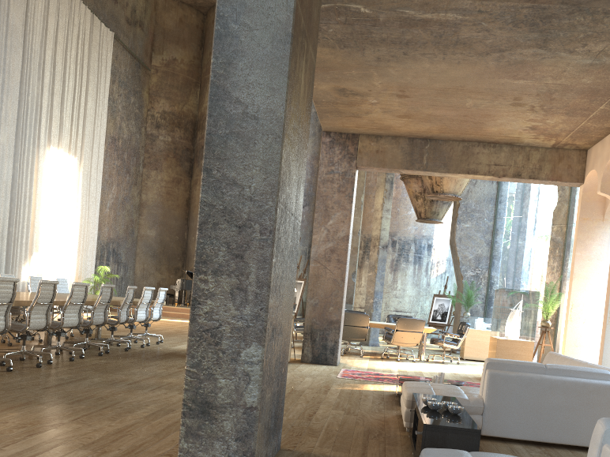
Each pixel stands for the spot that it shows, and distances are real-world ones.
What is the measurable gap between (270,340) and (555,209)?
42.6 feet

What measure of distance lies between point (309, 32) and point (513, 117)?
5.96 m

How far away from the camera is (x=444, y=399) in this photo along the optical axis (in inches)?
221

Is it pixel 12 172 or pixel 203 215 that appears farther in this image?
pixel 12 172

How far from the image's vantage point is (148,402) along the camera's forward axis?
632 cm

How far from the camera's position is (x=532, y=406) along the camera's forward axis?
586 cm

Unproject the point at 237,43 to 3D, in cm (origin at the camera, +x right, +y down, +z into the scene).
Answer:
(-37, -101, 404)

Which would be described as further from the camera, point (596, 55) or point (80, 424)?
point (596, 55)

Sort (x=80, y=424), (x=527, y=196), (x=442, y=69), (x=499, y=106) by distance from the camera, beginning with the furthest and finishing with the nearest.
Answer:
(x=527, y=196), (x=499, y=106), (x=442, y=69), (x=80, y=424)

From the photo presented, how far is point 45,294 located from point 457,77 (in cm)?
550

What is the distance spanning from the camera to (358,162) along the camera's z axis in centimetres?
1169

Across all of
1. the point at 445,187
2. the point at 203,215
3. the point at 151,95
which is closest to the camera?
the point at 203,215

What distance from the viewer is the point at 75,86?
797 inches

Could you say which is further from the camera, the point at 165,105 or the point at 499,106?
the point at 165,105

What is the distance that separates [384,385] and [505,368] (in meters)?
3.42

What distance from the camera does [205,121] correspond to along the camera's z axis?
88.3 ft

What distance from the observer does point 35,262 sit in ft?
59.9

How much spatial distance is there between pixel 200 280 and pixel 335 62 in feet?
16.7

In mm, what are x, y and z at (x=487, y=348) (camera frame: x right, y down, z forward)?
(4136, 2700, 15416)

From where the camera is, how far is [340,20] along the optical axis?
719cm

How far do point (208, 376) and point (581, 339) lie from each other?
8.82 meters

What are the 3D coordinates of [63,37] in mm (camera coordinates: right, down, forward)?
(-6413, -5004, 19513)

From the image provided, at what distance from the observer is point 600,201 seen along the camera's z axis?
11251 mm
